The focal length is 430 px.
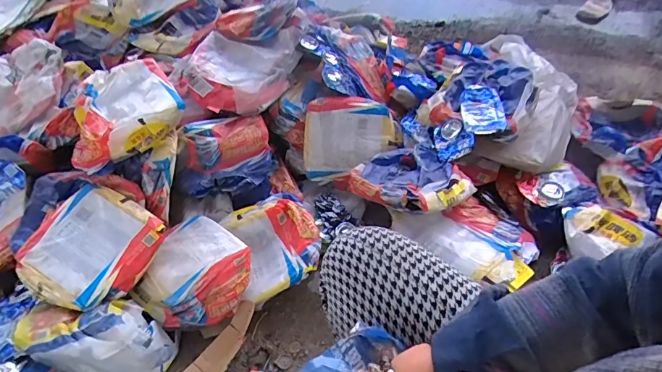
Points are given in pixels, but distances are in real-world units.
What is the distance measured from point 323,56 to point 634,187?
852 mm

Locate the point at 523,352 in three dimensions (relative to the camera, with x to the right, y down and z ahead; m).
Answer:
(0.156, 0.135, 0.345)

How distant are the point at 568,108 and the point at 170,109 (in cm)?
105.7

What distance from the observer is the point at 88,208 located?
37.22 inches

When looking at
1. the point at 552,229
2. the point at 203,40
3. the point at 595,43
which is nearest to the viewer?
the point at 552,229

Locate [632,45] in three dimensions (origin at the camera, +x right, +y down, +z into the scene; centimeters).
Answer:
(110.4, -51.5, 155.9)

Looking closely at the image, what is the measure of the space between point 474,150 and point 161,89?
31.01 inches

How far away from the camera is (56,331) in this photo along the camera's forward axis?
837 millimetres

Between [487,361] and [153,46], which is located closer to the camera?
[487,361]

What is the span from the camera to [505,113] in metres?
1.071

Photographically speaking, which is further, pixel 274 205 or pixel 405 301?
pixel 274 205

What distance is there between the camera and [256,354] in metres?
0.911

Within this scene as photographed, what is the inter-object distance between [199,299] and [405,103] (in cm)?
76.9

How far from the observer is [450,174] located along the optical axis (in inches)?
38.64

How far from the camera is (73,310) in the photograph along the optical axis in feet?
2.847

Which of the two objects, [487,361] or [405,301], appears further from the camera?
[405,301]

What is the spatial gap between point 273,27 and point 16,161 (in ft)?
2.477

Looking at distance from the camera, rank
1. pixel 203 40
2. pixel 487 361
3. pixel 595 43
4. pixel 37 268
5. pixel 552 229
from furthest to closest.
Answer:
pixel 595 43 > pixel 203 40 > pixel 552 229 > pixel 37 268 > pixel 487 361

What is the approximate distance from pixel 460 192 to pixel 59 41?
1.275 m

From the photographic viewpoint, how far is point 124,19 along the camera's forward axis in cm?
124.4

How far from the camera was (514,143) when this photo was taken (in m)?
1.055

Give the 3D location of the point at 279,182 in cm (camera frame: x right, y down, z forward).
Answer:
(-13.7, -0.9, 112.3)

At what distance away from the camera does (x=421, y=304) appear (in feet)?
1.547
